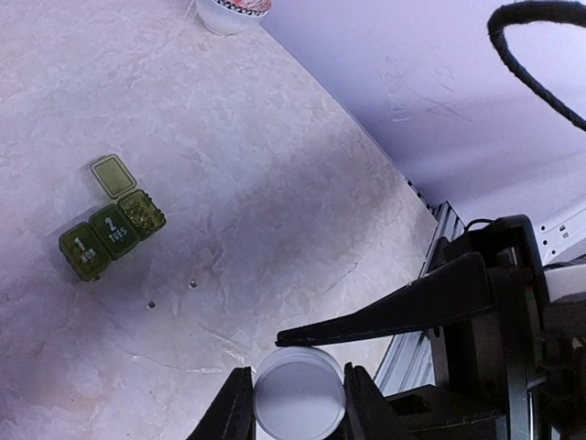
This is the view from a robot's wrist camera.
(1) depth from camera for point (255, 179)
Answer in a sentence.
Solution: Point (255, 179) lies at roughly 362mm from the camera.
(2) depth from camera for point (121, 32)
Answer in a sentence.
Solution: Point (121, 32) lies at roughly 344mm from the camera.
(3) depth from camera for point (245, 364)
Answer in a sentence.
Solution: Point (245, 364) lies at roughly 261mm from the camera.
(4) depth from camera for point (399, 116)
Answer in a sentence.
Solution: Point (399, 116) lies at roughly 585mm from the camera.
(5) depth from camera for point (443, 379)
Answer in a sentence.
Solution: Point (443, 379) lies at roughly 127mm from the camera.
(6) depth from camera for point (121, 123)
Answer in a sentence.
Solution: Point (121, 123) lies at roughly 293mm from the camera.
